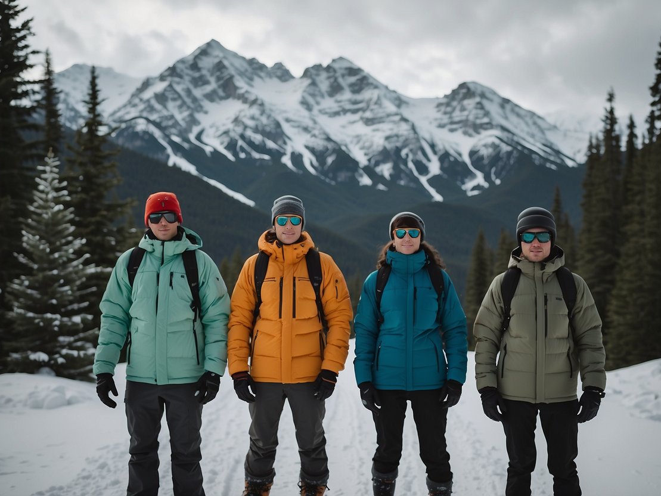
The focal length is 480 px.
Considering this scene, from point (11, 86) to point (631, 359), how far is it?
2942cm

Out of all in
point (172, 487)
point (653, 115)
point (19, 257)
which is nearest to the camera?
point (172, 487)

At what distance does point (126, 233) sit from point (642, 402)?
51.9ft

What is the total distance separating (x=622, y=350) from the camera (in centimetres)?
2534

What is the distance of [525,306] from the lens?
12.7 ft

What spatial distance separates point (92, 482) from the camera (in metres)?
4.87

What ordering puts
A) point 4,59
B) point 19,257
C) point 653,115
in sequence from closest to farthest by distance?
point 19,257, point 4,59, point 653,115

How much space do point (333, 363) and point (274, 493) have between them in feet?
5.65

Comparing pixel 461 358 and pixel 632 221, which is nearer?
pixel 461 358

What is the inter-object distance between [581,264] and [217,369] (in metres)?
33.3

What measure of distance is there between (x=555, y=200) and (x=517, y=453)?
1545 inches

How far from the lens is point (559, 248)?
4.01m

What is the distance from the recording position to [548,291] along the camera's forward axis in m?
3.85

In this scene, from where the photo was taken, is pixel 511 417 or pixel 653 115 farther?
pixel 653 115

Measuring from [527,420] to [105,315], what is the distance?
356 centimetres

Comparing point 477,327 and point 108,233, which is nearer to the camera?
point 477,327

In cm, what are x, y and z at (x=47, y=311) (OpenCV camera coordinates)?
(-742, 167, 1257)

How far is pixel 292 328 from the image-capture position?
3983 mm

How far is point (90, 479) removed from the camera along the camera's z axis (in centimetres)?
496

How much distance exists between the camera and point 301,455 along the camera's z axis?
4.17 metres

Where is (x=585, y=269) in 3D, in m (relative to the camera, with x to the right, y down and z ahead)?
(16.96, 1.41, 32.02)

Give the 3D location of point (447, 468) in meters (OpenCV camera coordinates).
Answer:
(0.97, 1.84, 4.00)

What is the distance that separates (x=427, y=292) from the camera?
13.3ft
